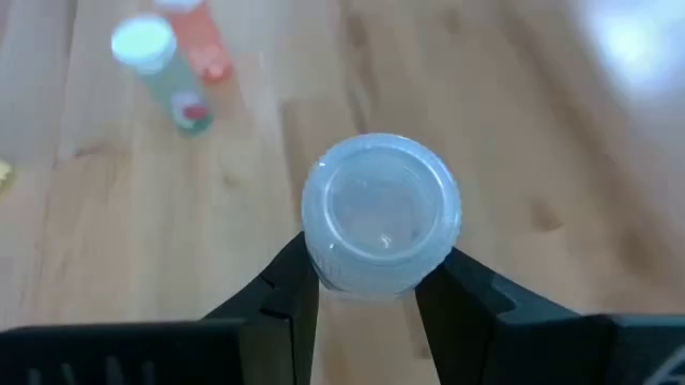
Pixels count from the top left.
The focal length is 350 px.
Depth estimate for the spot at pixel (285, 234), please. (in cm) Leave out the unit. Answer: 17.9
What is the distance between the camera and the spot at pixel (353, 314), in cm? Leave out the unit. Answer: 16.3
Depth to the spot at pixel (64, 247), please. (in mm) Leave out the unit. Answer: 178
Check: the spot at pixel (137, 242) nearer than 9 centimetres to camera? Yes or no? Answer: no
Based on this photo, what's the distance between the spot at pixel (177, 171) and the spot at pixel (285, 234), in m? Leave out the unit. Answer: 0.073
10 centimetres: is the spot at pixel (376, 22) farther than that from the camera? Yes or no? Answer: yes
